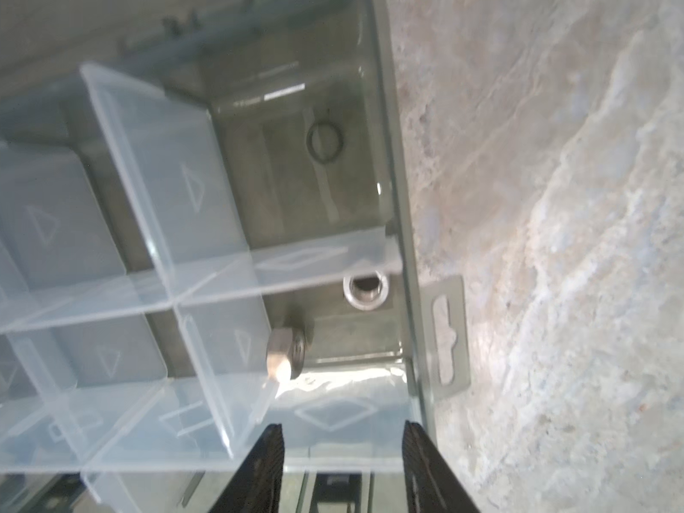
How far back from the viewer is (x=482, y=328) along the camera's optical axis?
139 millimetres

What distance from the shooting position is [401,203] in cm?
12.6

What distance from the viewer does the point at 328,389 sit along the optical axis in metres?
0.133

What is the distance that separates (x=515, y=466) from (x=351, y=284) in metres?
0.140

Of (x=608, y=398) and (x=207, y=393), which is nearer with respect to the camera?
(x=207, y=393)

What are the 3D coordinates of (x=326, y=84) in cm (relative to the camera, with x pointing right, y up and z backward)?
(-0.6, 6.4, -12.0)

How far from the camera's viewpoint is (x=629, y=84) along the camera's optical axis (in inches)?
4.20

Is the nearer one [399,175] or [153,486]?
[399,175]

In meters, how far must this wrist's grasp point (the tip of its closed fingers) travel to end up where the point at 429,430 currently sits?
0.034

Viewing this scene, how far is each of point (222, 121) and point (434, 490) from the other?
0.144m

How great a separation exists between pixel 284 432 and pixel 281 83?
13.4cm

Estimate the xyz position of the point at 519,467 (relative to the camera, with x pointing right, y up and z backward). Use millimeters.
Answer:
(101, -113, -156)

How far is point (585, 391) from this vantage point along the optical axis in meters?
0.139

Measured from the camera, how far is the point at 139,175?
87 millimetres

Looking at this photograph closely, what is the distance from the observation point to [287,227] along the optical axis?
0.137 m

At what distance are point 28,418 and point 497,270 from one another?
0.861 ft

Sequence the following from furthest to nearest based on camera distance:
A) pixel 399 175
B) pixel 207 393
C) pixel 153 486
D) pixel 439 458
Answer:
1. pixel 153 486
2. pixel 399 175
3. pixel 207 393
4. pixel 439 458

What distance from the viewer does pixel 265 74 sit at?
0.120 m

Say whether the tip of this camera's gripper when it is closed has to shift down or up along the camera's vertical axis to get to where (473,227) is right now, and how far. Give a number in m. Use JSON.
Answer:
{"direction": "up", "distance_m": 0.068}

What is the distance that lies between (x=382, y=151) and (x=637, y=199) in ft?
0.335

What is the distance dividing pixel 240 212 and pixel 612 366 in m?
0.190

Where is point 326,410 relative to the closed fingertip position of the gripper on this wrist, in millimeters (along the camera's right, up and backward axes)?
(-6, -6, -30)

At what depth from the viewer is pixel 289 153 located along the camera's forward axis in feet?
0.422

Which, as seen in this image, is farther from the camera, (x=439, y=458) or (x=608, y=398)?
(x=608, y=398)

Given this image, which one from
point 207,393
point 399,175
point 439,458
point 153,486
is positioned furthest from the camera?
point 153,486

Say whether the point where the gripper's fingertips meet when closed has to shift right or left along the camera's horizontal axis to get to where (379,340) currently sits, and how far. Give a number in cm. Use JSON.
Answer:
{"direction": "right", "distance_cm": 2.0}

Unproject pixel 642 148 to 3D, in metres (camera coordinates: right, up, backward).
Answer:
(0.113, 0.038, -0.111)
